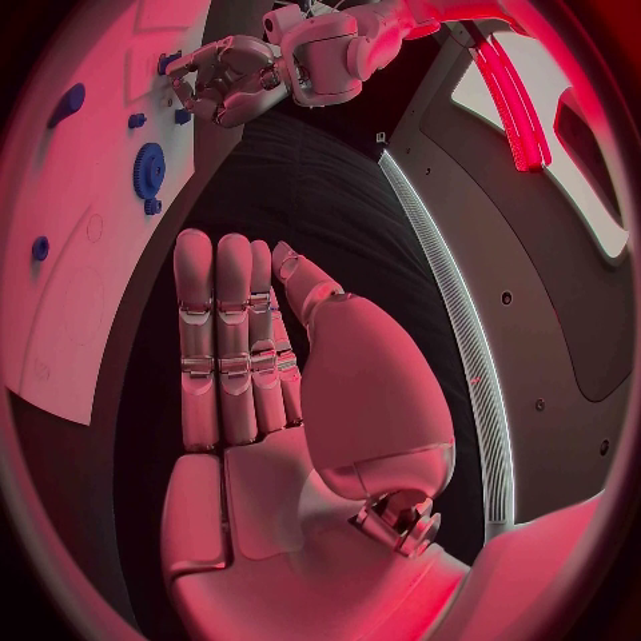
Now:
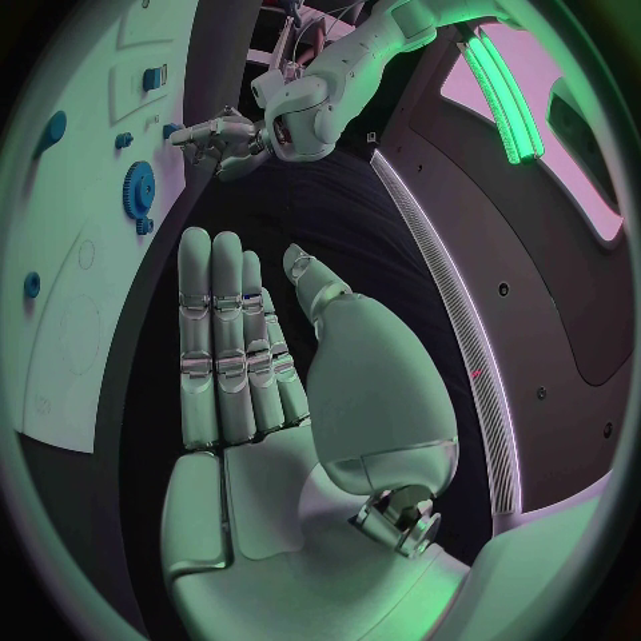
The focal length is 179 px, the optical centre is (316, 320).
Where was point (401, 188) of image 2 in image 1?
[408, 190]
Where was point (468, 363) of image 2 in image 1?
[467, 370]
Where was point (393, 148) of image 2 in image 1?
[402, 150]
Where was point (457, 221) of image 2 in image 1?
[463, 226]
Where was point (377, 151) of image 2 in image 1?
[385, 151]
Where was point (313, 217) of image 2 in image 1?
[319, 212]
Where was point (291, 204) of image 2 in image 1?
[298, 199]
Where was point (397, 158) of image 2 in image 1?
[405, 159]
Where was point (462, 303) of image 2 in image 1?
[464, 309]
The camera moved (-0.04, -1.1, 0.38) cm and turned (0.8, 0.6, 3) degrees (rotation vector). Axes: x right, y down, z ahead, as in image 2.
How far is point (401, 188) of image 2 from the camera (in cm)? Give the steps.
Same point in image 1: (408, 190)
Lens distortion: too large to triangulate
Depth: about 180.8 cm
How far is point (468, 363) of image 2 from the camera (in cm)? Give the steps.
Same point in image 1: (467, 370)
Lens distortion: too large to triangulate
Depth: about 98.4 cm
